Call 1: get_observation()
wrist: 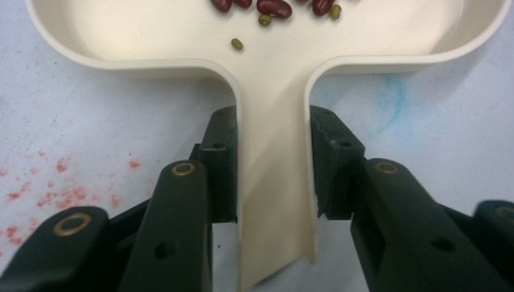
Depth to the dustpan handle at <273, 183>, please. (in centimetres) 9.9
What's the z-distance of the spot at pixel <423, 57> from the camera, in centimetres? 8.4
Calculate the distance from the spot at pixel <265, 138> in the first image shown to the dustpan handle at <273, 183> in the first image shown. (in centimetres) 1.7
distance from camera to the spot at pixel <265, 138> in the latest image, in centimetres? 10.0
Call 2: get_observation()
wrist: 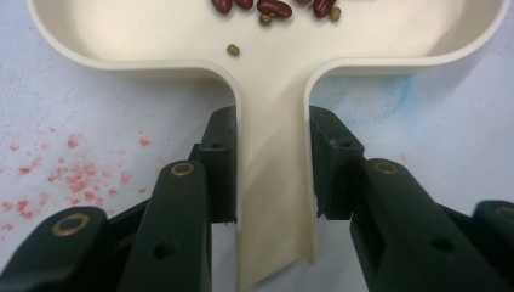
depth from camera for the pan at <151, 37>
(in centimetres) 10.6
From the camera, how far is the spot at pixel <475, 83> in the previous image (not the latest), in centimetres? 11.0
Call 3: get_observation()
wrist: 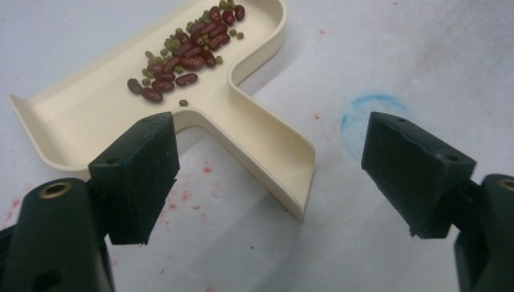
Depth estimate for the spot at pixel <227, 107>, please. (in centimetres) 16.4
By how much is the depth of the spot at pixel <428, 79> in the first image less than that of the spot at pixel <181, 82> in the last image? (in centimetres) 6.3
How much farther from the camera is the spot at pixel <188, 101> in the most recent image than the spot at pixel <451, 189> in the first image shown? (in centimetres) 6.1
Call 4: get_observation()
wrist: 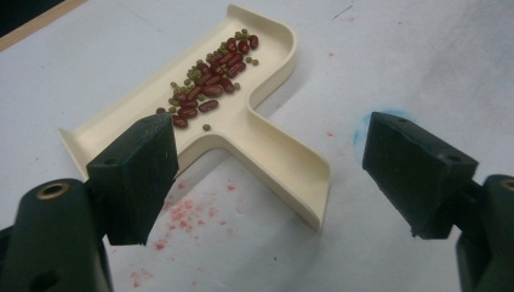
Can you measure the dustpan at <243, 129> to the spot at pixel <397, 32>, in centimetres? 14.0
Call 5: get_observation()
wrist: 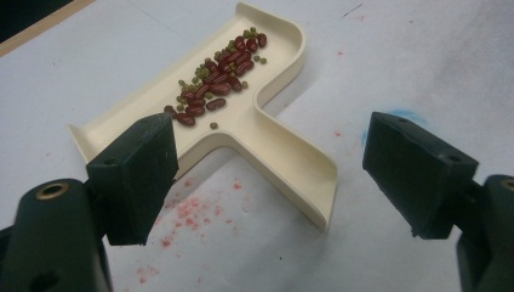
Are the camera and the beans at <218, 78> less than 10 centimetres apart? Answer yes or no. no
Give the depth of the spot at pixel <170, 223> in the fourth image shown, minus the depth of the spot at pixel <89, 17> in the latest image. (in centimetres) -16.2
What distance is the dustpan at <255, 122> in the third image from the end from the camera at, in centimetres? 15.7
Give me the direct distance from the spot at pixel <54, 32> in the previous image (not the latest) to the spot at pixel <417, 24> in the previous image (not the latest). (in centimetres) 37.9
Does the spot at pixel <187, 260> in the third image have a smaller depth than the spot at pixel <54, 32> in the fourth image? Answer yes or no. yes
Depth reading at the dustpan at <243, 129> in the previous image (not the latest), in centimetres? 17.9
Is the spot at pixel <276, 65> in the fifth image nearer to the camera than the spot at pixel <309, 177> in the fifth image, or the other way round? spot at pixel <309, 177> in the fifth image
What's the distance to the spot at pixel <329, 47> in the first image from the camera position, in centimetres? 10.3
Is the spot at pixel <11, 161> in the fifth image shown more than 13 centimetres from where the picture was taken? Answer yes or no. yes
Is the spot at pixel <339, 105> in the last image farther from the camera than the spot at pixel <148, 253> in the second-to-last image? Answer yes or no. yes
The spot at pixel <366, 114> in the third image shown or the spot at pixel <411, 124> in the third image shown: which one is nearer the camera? spot at pixel <411, 124> in the third image shown
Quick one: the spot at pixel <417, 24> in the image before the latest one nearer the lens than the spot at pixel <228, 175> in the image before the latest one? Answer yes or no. no
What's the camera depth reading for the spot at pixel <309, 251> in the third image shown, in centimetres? 12.1
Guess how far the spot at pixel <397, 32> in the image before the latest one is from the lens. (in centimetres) 19.9
